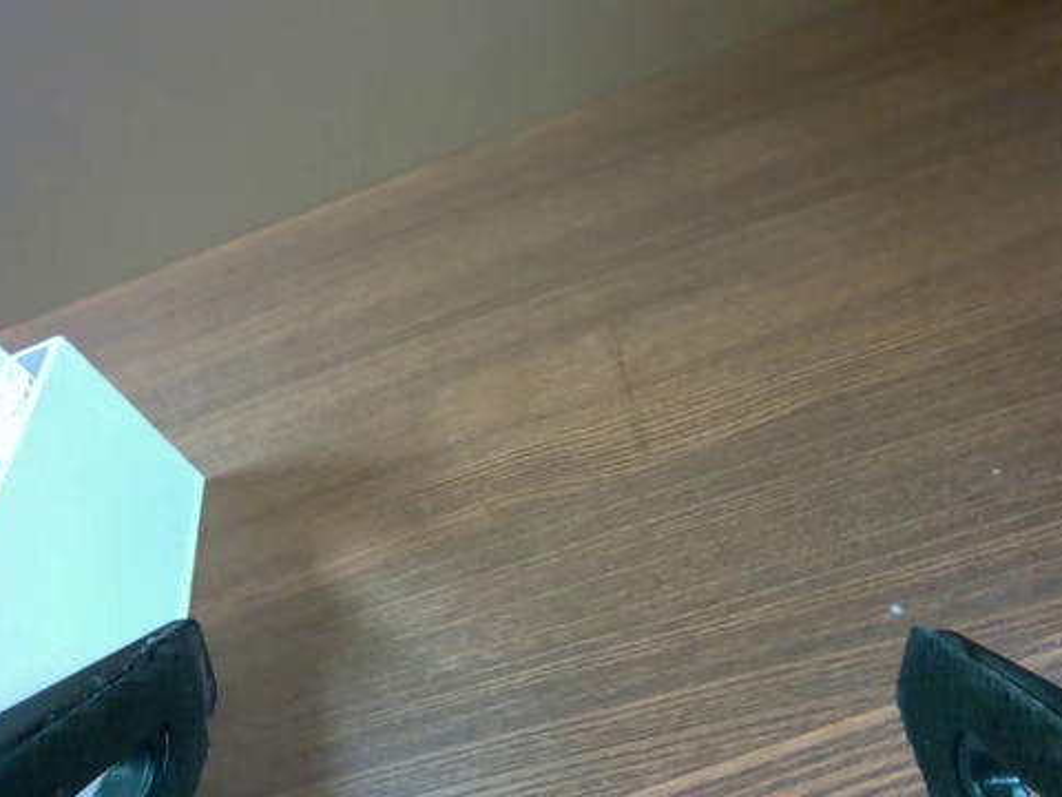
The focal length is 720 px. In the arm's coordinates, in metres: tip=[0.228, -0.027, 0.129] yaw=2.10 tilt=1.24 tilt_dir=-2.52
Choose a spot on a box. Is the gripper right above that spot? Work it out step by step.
Box: at (74, 574)
Where the gripper would land: below the image
Error right in the image ≈ -0.211 m
Error up in the image ≈ 0.095 m
Image right, in the arm's axes = (cos(yaw), sin(yaw)) = (cos(2.10), sin(2.10)) = (-0.505, 0.863)
Image up, in the arm's axes = (-sin(yaw), cos(yaw)) = (-0.863, -0.505)
Move = error right × image right + error up × image up = -0.211 × (-0.505, 0.863) + 0.095 × (-0.863, -0.505) = (0.025, -0.230) m
Goal = tip + move = (0.228, -0.027) + (0.025, -0.230) = (0.253, -0.257) m
Distance to move = √(0.025² + (-0.230)²) = 0.231 m
Lined up (within 0.02 m)? 0.231 ≥ 0.02, so no
